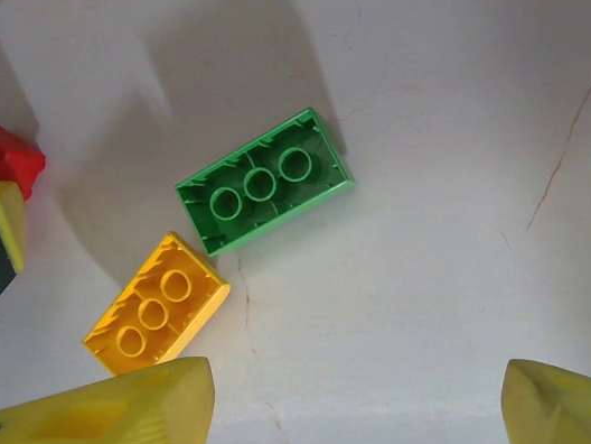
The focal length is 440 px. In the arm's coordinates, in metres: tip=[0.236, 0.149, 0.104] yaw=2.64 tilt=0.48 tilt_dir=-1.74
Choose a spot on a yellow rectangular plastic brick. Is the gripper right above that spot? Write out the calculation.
Yellow rectangular plastic brick: pixel (157, 303)
Spot straight below the gripper: (393, 300)
Offset right in the image ≈ -0.096 m
Offset up in the image ≈ -0.001 m
Image right, in the arm's axes = (cos(yaw), sin(yaw)) = (cos(2.64), sin(2.64)) = (-0.877, 0.481)
Image up, in the arm's axes = (-sin(yaw), cos(yaw)) = (-0.481, -0.877)
Move = offset right * image right + offset up * image up = -0.096 * (-0.877, 0.481) + (-0.001) * (-0.481, -0.877) = (0.085, -0.045) m
Target = tip + move = (0.236, 0.149) + (0.085, -0.045) = (0.321, 0.104) m
Length of the move = sqrt(0.085^2 + (-0.045)^2) = 0.096 m
Lined up (within 0.02 m)? 0.096 >= 0.02, so no
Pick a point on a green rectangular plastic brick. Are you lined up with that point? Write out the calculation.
Green rectangular plastic brick: pixel (265, 181)
Spot straight below the gripper: (393, 300)
Offset right in the image ≈ -0.050 m
Offset up in the image ≈ 0.049 m
Image right, in the arm's axes = (cos(yaw), sin(yaw)) = (cos(2.64), sin(2.64)) = (-0.877, 0.481)
Image up, in the arm's axes = (-sin(yaw), cos(yaw)) = (-0.481, -0.877)
Move = offset right * image right + offset up * image up = -0.050 * (-0.877, 0.481) + 0.049 * (-0.481, -0.877) = (0.020, -0.067) m
Target = tip + move = (0.236, 0.149) + (0.020, -0.067) = (0.256, 0.082) m
Length of the move = sqrt(0.020^2 + (-0.067)^2) = 0.070 m
Lined up (within 0.02 m)? 0.070 >= 0.02, so no
